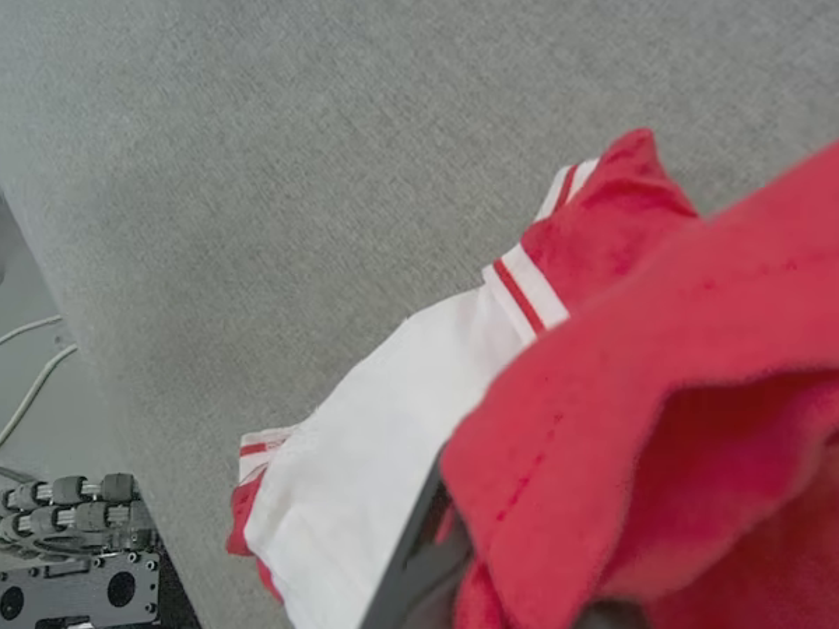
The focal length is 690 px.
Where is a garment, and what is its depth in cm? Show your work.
Pixel: (332, 473)
Opposite edges: (267, 586), (608, 148)
Apparent span = sqrt((608 - 267)^2 + (586 - 148)^2) = 555 px
Actual span ≈ 17.0 cm
Distance = focal length * actual span / apparent span = 690 * 17.0 / 555 = 21.1 cm
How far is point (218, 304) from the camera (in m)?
0.27
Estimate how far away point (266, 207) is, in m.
0.27
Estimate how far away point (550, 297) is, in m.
0.20
